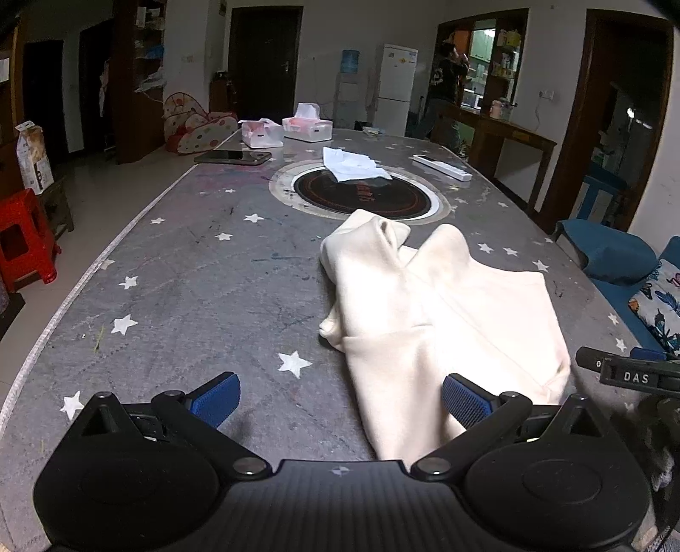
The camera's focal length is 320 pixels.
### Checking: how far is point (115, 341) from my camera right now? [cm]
21.3 cm.

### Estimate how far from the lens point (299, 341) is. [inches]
9.5 in.

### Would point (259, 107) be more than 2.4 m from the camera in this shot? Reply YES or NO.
YES.

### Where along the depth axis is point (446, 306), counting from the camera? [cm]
26.9 cm.

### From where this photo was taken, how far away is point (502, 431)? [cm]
7.2 cm.

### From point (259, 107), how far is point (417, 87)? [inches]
94.6 in.

